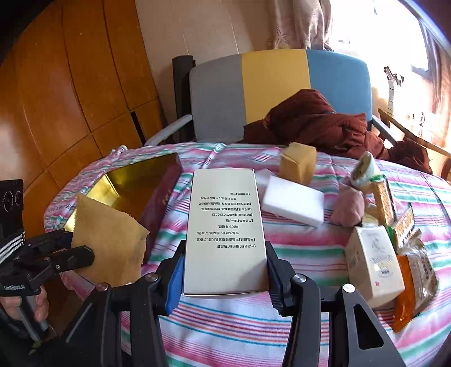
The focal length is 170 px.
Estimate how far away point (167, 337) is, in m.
0.149
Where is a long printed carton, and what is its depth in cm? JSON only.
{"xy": [225, 225], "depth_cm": 10.7}
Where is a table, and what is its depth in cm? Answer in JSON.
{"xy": [282, 324], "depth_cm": 14.8}
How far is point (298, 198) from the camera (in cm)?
24.7
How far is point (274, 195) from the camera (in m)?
0.250
